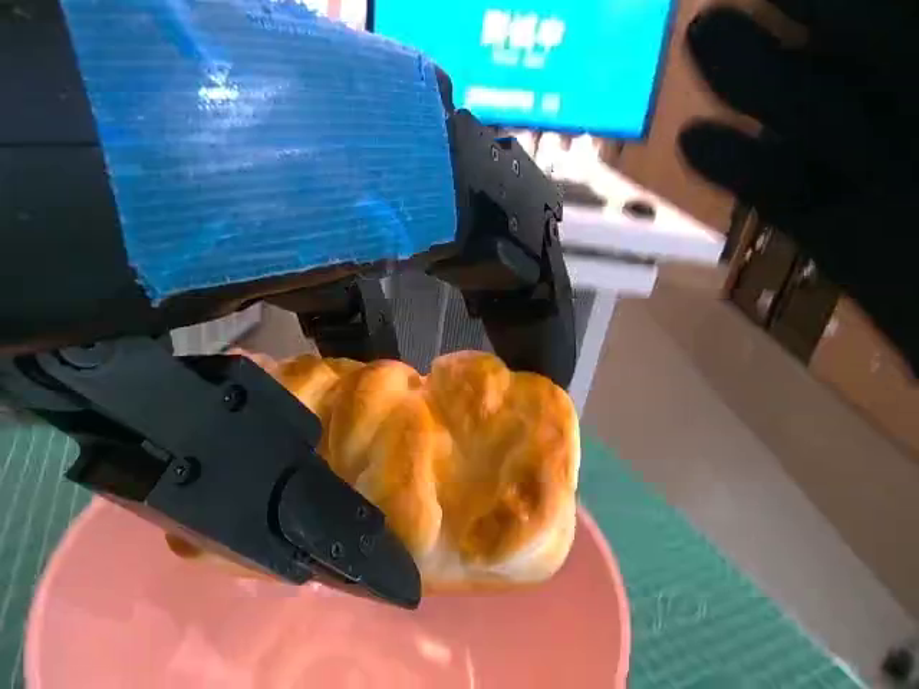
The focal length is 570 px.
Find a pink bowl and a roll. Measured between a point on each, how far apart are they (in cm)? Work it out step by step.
Pink bowl: pixel (546, 648), depth ≈ 22.4 cm
Roll: pixel (460, 475), depth ≈ 13.4 cm
Difference in the image plane ≈ 9.6 cm
Depth difference = 22.4 - 13.4 = 9.0 cm
Total distance = √(difference in the image plane² + depth difference²) = √(9.6² + 9.0²) = 13.2 cm
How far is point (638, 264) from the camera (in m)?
1.064
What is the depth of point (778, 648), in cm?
30.2
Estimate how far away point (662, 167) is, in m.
3.029
